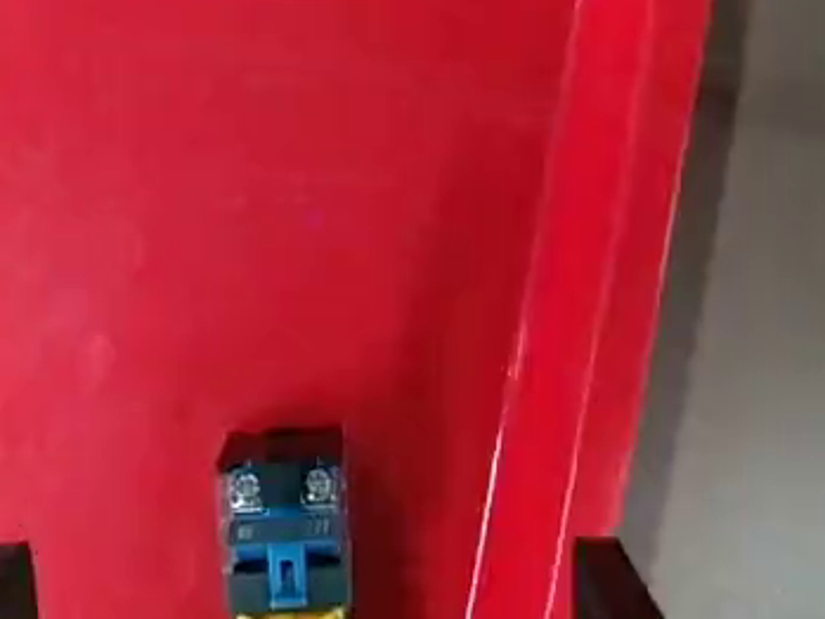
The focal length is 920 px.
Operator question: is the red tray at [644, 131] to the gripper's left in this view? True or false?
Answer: false
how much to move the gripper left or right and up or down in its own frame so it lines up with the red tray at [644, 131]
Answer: Move the gripper 7.3 centimetres right and 7.0 centimetres up.
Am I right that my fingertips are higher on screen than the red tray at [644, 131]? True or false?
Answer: False.
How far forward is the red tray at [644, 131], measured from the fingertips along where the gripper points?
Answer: Roughly 6.4 centimetres ahead of the tips.
